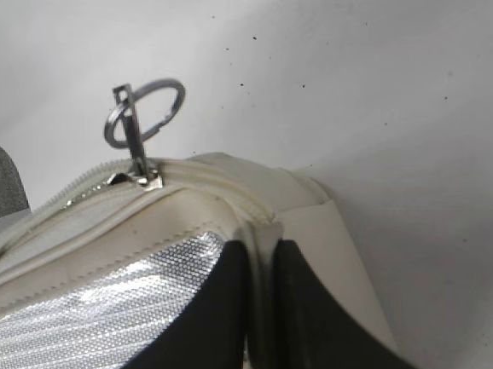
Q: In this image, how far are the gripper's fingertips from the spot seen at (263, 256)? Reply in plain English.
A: That's about 1.5cm.
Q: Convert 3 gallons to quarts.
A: 12 quarts
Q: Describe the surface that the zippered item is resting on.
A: It is a plain, light grey surface with a few small dark specks.
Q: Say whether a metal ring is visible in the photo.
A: Yes, it is.
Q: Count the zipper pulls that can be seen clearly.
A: Just one
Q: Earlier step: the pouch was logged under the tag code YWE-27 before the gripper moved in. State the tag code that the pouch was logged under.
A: The pouch was logged under the tag code YWE-27.
